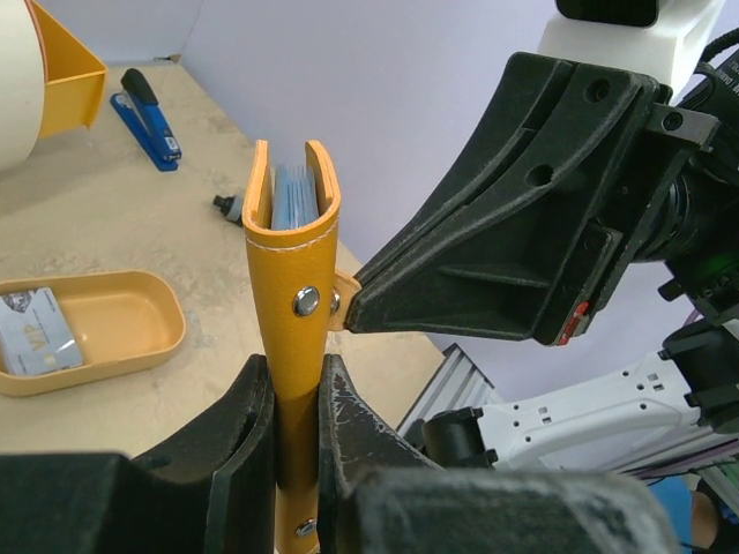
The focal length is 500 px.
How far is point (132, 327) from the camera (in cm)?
53.8
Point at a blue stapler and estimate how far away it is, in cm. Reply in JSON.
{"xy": [135, 100], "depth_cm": 70.0}
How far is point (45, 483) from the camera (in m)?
0.031
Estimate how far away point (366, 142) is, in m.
0.793
